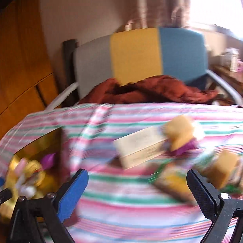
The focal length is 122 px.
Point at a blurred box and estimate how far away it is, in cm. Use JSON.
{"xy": [142, 148], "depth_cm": 23.7}
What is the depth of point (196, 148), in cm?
26.8
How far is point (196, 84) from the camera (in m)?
0.826
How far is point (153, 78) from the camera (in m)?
0.557
